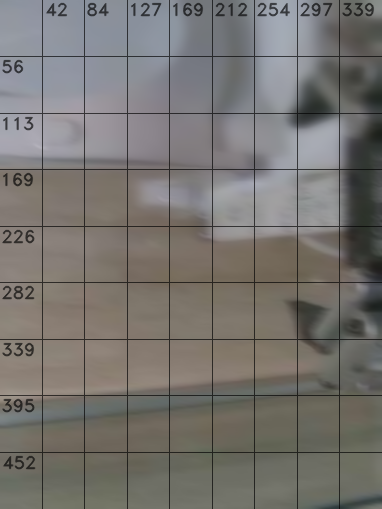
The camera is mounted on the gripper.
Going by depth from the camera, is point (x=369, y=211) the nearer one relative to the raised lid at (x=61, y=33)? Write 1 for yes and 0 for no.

1

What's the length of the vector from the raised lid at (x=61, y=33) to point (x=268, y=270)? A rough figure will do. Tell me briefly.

Around 0.54 m.

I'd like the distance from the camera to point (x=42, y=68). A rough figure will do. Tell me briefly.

About 0.51 m.

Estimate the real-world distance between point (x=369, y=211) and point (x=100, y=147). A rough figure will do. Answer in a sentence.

My estimate is 0.39 m.

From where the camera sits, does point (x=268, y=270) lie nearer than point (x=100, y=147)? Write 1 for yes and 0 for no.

0

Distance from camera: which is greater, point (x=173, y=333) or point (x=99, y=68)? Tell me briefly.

Point (x=173, y=333), by depth.

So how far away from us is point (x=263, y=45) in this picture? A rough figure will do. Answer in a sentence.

It's roughly 0.55 m from the lens.

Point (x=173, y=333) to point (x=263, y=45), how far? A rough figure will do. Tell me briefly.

Roughly 0.55 m in a straight line.

